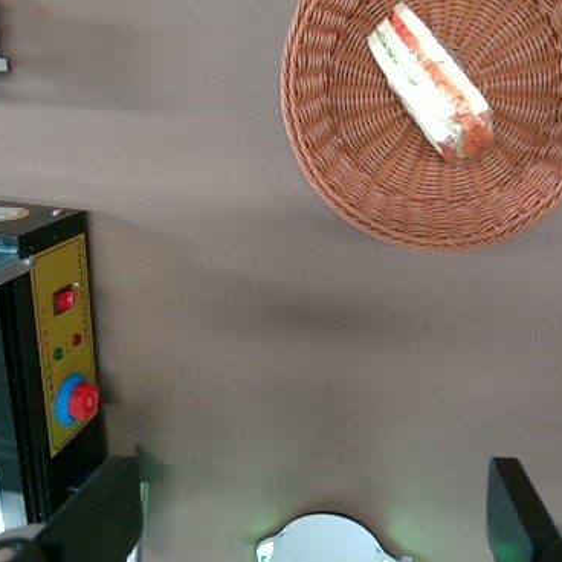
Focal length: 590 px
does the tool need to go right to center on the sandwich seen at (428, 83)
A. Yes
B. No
A
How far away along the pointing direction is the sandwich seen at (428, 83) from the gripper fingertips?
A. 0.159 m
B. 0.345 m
B
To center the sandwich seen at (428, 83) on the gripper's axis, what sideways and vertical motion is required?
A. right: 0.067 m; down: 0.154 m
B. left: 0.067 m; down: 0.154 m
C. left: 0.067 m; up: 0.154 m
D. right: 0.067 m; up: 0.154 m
D
